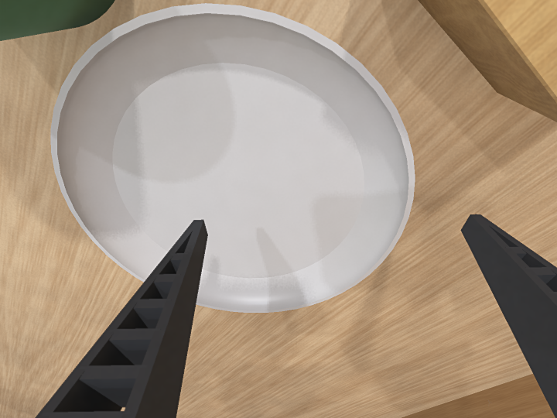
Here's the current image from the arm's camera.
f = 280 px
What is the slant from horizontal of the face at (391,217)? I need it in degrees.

46 degrees

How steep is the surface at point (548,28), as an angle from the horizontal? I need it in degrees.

0 degrees

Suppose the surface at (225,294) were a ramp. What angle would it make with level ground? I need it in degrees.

37 degrees

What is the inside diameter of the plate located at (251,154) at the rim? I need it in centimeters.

14 cm

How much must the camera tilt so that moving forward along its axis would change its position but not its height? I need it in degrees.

53 degrees

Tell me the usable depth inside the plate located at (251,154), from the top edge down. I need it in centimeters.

1 cm

